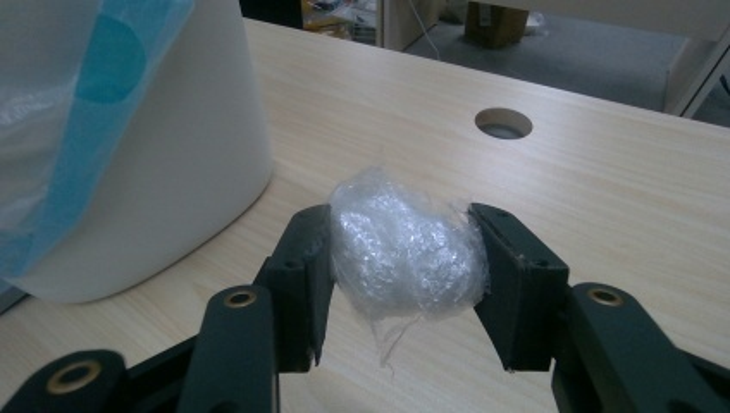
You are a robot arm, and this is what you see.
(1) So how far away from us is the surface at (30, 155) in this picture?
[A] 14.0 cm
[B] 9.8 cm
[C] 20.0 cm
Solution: [A]
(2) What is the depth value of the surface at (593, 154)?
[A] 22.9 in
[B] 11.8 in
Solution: [B]
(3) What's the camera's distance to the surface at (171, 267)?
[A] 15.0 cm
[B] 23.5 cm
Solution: [B]
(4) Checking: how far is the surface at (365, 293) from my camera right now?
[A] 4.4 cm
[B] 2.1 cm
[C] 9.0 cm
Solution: [C]
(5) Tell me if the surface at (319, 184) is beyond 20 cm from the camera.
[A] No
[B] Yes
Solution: [B]
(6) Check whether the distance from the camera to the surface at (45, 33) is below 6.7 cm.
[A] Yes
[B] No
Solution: [B]
